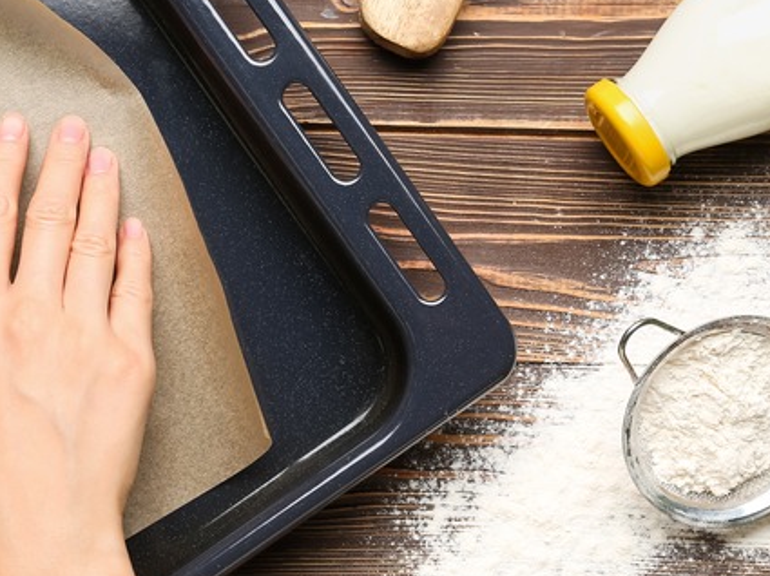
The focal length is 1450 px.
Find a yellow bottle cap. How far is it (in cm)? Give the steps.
Pixel: (627, 133)
Edge pixels: (593, 86), (660, 180)
Apparent span = √((660 − 593)² + (180 − 86)²) = 115 px
Actual span ≈ 4.4 cm
Distance = focal length × actual span / apparent span = 1450 × 4.4 / 115 = 55.5 cm
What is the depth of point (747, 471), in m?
0.554
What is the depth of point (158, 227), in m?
0.539
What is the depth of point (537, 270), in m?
0.583
